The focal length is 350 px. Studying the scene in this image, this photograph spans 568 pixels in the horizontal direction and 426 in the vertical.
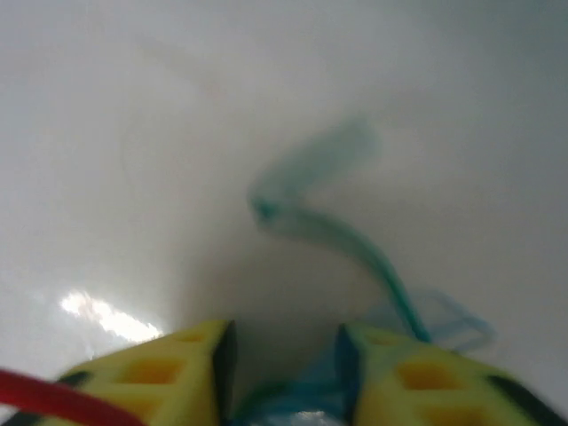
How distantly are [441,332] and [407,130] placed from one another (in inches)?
2.13

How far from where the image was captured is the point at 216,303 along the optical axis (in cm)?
9.3

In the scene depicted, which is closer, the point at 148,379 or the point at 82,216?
the point at 148,379

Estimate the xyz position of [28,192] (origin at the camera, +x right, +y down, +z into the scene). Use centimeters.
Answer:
(-6.7, -0.6, 9.2)

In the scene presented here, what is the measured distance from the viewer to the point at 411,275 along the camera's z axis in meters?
0.092

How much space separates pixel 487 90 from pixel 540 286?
0.174ft

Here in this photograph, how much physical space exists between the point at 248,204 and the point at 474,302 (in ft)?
0.215

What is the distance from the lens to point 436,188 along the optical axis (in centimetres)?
9.0

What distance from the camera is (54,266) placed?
0.306 feet

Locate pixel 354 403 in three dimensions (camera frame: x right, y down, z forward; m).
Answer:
(0.014, 0.038, 0.069)

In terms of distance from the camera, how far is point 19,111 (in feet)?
0.297

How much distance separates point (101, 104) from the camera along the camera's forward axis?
0.090 meters

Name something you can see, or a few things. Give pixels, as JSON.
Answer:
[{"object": "green cable", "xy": [355, 240]}]

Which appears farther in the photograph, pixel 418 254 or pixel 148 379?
pixel 418 254

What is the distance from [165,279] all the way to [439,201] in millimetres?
75

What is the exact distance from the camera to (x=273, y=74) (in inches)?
3.49

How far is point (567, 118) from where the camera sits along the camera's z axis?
0.289ft
